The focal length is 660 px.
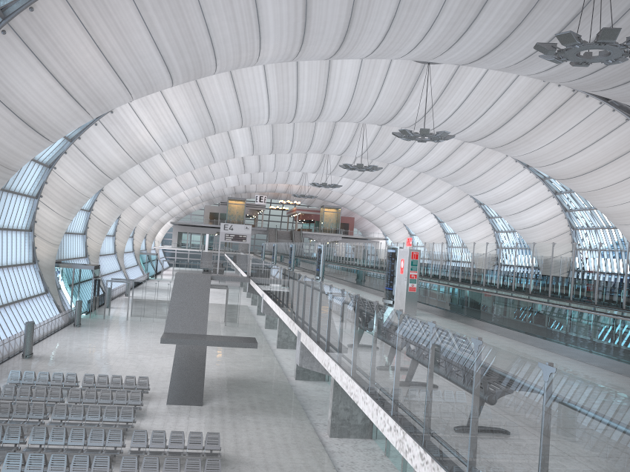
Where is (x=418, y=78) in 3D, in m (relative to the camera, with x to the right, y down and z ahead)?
(6.91, -10.59, 44.39)

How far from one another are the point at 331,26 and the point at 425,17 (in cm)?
414

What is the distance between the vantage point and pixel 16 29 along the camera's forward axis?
77.9 ft

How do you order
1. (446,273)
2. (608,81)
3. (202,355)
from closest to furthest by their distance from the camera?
(446,273) → (202,355) → (608,81)

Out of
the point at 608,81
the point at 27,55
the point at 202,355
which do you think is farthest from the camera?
the point at 608,81

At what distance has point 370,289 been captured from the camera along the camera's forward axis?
2686 centimetres

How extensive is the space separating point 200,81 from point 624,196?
110 feet

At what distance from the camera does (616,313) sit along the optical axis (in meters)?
12.9

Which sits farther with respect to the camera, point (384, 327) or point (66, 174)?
point (66, 174)

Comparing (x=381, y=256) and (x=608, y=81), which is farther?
(x=608, y=81)

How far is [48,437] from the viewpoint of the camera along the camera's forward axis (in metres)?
19.1

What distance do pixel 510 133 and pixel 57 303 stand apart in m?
35.5

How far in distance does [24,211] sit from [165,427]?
24.6 metres

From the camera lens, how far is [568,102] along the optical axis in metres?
45.5

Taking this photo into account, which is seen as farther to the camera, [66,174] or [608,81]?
[66,174]

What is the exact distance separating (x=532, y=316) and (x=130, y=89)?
21.9 metres

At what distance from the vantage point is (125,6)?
24.7 m

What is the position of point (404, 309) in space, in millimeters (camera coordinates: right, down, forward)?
(2444, 2019, 18083)

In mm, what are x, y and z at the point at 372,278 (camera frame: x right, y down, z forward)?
(2377, 1742, 27074)

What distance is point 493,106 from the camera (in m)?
46.8

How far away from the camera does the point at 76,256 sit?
2331 inches

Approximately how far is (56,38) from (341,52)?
1368 centimetres

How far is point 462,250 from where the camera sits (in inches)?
854
